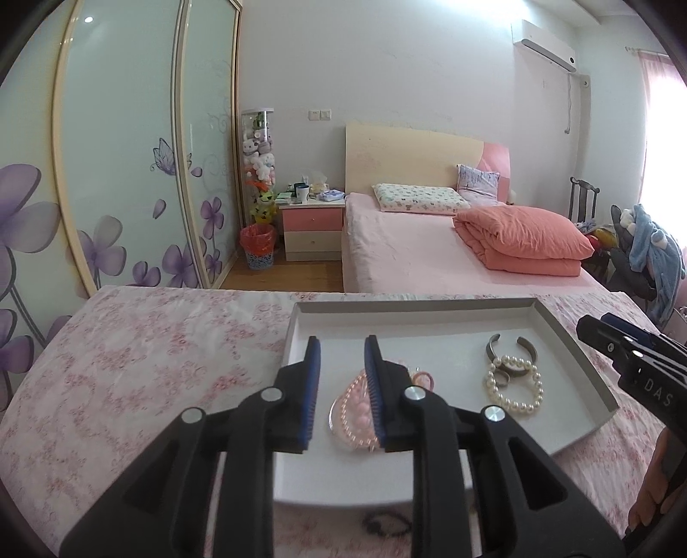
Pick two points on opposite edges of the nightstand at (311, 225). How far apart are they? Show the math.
True span: about 45.6 cm
Opposite edges: (311, 199), (312, 260)
Apparent span = sqrt((312 - 311)^2 + (260 - 199)^2) = 61 px
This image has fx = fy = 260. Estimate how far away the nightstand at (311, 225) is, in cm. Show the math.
Distance from the camera = focal length * true span / apparent span = 260 * 45.6 / 61 = 194.4 cm
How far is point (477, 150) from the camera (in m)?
1.83
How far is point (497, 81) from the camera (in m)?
1.54
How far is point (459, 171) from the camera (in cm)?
186.0
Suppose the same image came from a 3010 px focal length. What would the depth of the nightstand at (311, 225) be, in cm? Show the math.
Distance from the camera = focal length * true span / apparent span = 3010 * 45.6 / 61 = 2250.1 cm
